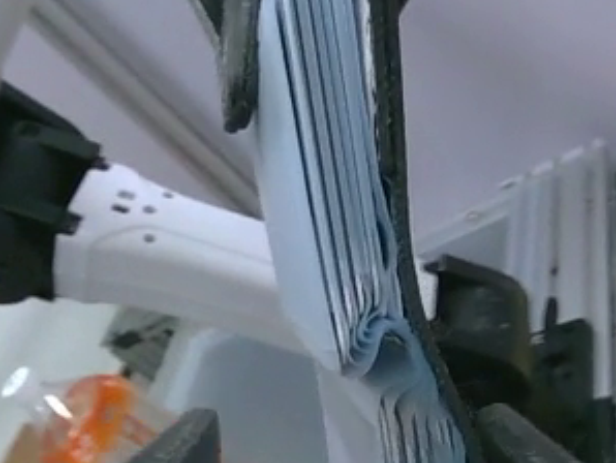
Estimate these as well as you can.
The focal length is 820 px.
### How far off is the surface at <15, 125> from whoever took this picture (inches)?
16.7 inches

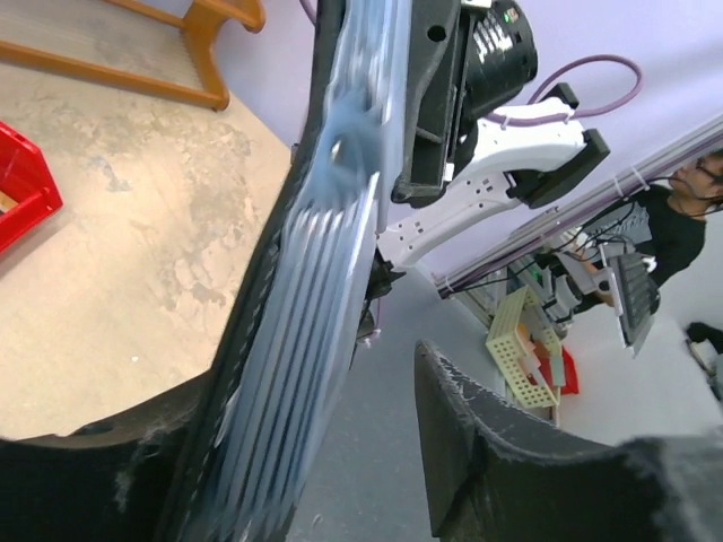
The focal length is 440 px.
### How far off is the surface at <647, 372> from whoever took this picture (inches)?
108.4 inches

